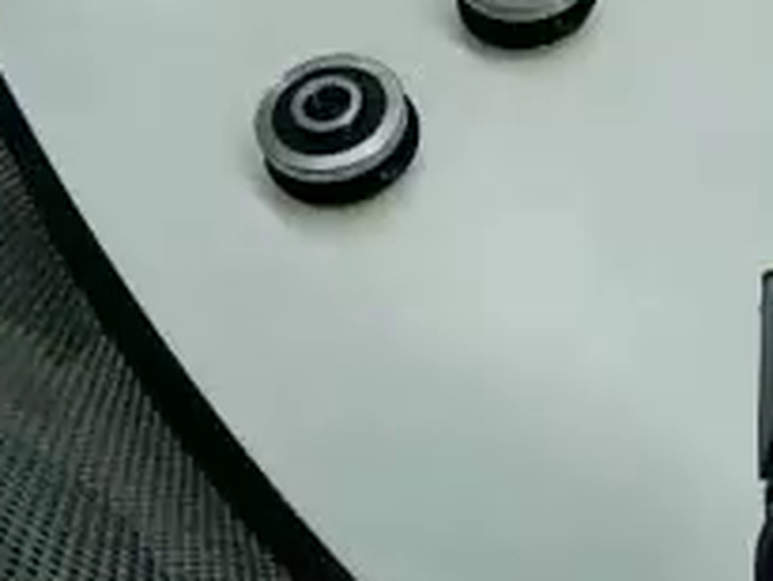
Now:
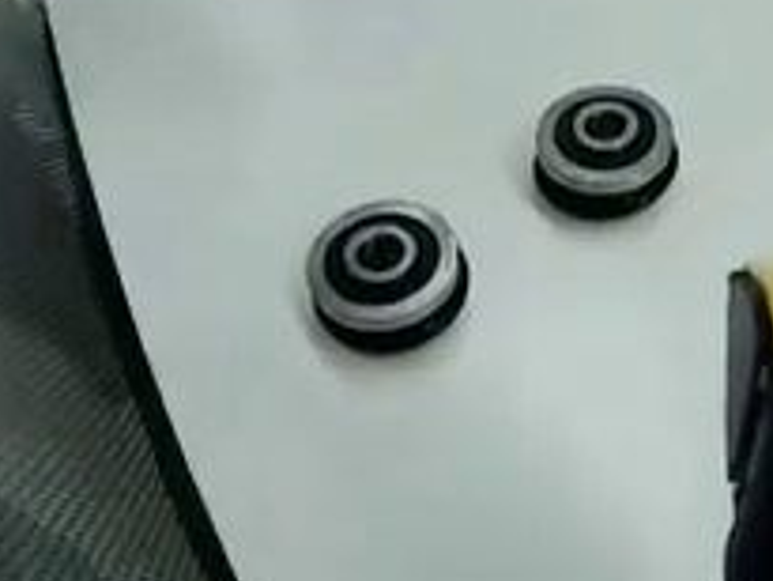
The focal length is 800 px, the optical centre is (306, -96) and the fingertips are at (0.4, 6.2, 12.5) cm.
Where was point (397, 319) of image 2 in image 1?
[351, 167]
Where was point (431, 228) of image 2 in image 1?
[375, 75]
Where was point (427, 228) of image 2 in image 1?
[371, 76]
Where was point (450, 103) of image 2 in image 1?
out of view
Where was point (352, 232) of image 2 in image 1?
[297, 87]
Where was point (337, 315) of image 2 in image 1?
[290, 169]
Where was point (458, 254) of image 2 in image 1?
[403, 98]
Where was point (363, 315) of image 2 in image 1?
[317, 166]
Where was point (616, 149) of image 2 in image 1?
out of view
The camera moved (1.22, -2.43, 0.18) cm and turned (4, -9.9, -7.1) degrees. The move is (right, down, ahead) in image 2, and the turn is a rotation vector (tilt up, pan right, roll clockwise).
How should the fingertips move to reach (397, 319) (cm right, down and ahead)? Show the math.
Same point in image 1: (351, 167)
Lens distortion: too large to triangulate
Depth by eye ≈ 18.4 cm
Right of the camera ≈ 2.3 cm
Down from the camera ≈ 10.6 cm
Offset = (right, down, depth) − fingertips = (2.3, 10.6, 18.4) − (0.4, 6.2, 12.5) = (1.9, 4.4, 5.9) cm
Between the fingers? no
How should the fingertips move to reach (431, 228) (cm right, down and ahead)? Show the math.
Same point in image 1: (375, 75)
Lens distortion: too large to triangulate
Depth by eye ≈ 20.3 cm
Right of the camera ≈ 3.4 cm
Down from the camera ≈ 8.8 cm
Offset = (right, down, depth) − fingertips = (3.4, 8.8, 20.3) − (0.4, 6.2, 12.5) = (3.0, 2.6, 7.8) cm
Between the fingers? no
